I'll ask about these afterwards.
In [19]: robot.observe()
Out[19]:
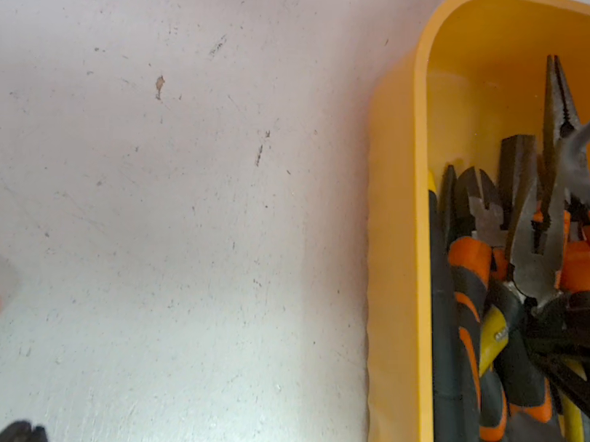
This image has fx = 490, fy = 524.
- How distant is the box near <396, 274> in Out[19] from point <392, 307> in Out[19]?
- Approx. 0.6 in
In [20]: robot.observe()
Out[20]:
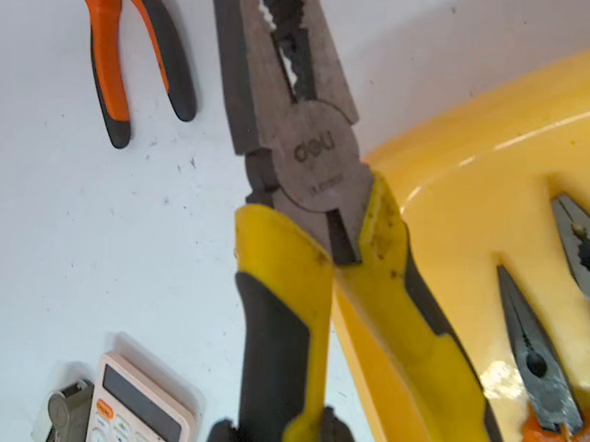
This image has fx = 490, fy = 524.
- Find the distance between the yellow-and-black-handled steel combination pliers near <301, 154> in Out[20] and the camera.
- Approx. 3.6 in
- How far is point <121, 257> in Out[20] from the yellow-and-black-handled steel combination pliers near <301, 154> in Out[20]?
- Approx. 11.7 in
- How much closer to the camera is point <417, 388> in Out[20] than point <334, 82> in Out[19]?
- 5.8 in
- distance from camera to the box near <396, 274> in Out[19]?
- Approx. 8.3 in
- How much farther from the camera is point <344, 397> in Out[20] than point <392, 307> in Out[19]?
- 3.0 in
